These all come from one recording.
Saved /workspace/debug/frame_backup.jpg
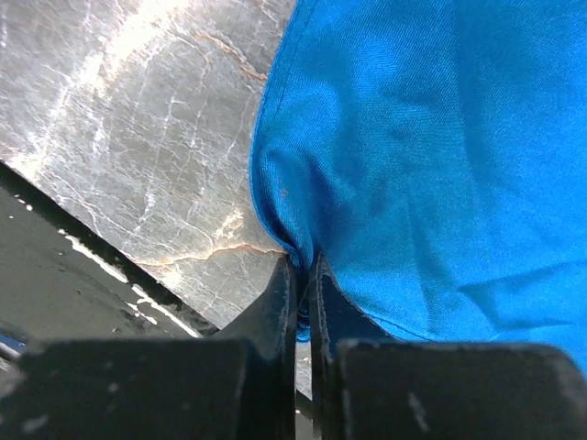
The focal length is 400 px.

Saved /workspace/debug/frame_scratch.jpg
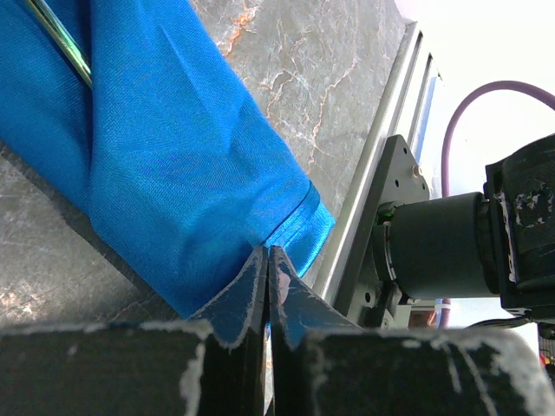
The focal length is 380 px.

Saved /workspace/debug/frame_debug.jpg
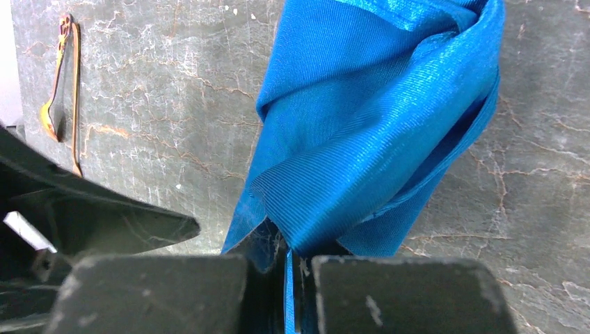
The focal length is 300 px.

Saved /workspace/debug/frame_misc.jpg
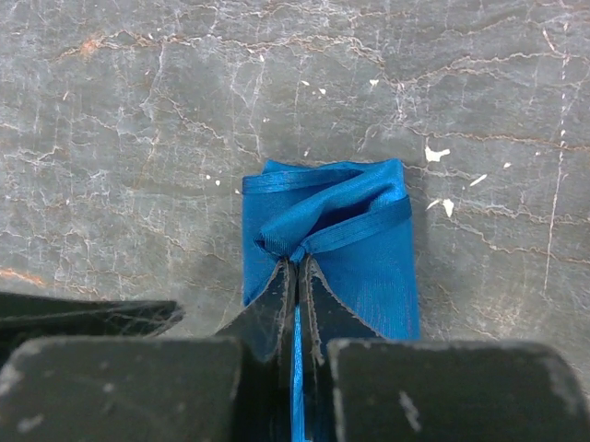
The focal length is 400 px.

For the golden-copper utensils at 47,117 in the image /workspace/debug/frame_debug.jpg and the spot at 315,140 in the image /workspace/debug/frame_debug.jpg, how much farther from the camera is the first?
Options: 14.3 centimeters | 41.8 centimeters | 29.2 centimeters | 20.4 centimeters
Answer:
20.4 centimeters
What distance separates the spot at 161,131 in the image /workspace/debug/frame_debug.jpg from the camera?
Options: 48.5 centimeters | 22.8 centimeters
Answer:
22.8 centimeters
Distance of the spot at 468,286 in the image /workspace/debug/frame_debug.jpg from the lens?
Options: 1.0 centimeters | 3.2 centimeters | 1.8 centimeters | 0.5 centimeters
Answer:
3.2 centimeters
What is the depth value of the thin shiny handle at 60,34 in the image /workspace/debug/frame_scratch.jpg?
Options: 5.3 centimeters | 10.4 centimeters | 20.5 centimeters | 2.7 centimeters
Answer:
10.4 centimeters
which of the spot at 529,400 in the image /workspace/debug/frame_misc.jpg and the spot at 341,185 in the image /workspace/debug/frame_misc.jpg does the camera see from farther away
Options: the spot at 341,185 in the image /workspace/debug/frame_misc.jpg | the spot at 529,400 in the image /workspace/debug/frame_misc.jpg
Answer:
the spot at 341,185 in the image /workspace/debug/frame_misc.jpg
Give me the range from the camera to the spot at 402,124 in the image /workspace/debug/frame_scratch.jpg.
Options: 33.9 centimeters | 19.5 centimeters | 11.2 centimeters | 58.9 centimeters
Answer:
33.9 centimeters
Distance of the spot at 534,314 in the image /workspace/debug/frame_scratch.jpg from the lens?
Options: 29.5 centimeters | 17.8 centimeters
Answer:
17.8 centimeters
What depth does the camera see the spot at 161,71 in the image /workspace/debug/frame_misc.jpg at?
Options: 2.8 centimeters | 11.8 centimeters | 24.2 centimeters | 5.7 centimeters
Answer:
24.2 centimeters
